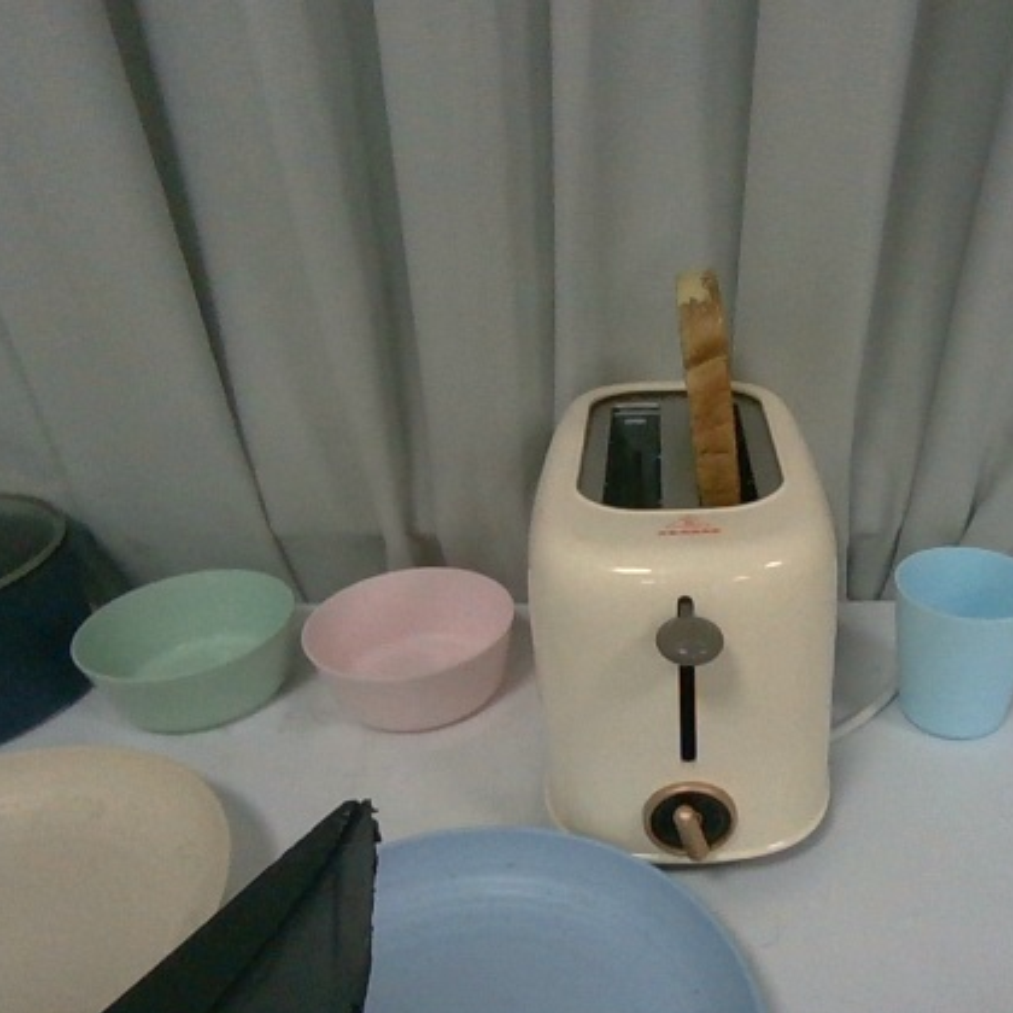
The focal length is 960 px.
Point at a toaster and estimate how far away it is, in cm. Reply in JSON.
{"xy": [686, 616], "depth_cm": 34.6}
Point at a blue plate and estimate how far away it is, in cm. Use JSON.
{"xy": [563, 1006], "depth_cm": 36.6}
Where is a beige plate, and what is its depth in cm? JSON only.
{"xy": [49, 874], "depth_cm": 42.5}
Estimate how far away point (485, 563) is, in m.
0.59
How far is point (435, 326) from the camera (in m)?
0.49
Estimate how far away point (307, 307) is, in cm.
50.7
